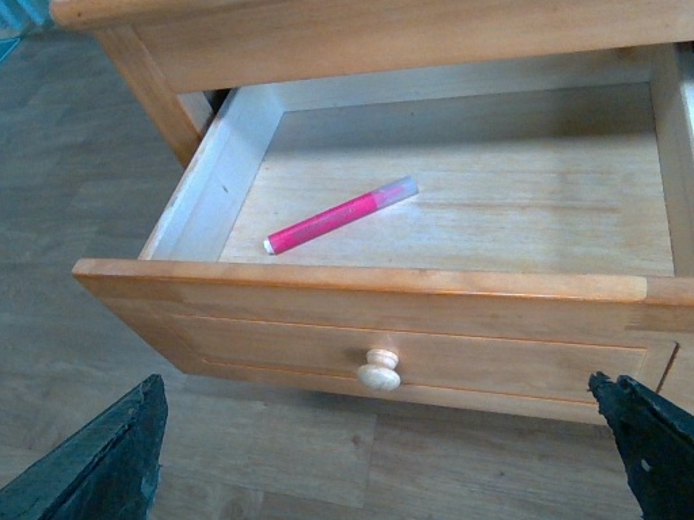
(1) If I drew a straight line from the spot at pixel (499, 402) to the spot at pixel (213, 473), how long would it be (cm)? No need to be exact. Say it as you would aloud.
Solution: Forty-five centimetres
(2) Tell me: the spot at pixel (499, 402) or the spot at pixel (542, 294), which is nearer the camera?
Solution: The spot at pixel (542, 294)
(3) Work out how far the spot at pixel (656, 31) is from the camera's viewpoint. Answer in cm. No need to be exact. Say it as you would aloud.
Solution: Thirty centimetres
